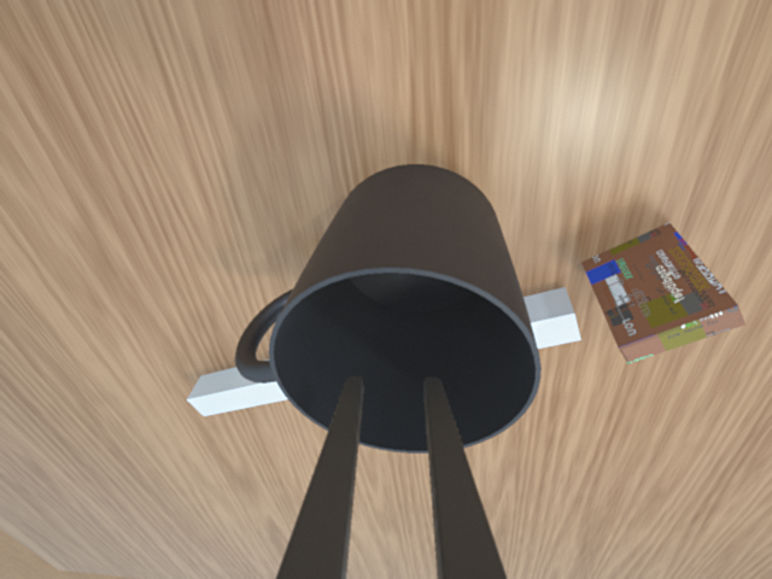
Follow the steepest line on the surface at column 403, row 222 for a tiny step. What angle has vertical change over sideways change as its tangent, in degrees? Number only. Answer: 87
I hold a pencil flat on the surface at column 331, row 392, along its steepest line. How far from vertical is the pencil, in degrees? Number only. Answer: 2
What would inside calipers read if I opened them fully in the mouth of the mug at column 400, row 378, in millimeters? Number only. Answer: 96
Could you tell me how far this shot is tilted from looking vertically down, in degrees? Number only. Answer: 38
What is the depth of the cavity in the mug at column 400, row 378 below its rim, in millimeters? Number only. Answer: 89
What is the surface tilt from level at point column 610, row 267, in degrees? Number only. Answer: 90
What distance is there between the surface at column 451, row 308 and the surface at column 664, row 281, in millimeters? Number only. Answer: 104
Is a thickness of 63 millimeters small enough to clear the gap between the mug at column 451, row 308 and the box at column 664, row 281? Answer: No
